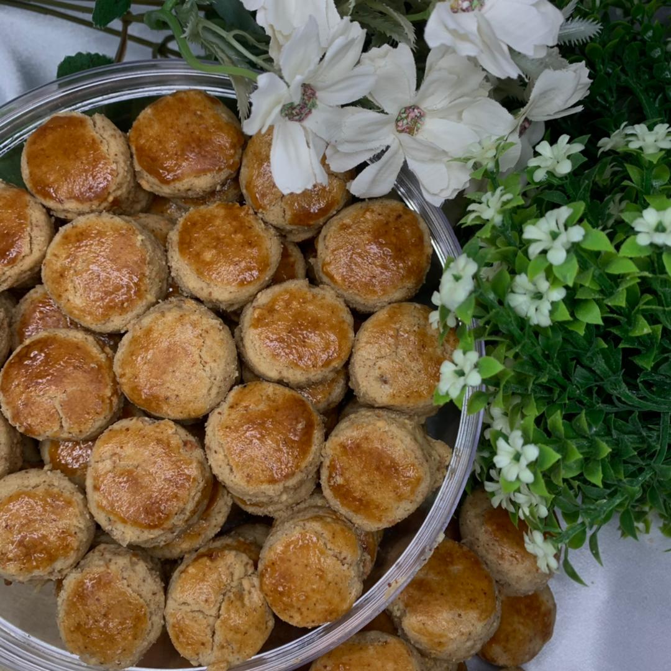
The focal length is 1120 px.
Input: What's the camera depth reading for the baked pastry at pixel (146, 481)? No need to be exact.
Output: 13 inches.
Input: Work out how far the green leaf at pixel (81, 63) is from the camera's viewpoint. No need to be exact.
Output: 15 inches.
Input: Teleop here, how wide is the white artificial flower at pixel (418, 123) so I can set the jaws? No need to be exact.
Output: 2 inches.
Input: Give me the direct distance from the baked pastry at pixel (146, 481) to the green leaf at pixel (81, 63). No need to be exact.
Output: 6 inches.
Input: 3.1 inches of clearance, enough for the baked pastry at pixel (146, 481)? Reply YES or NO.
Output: YES.
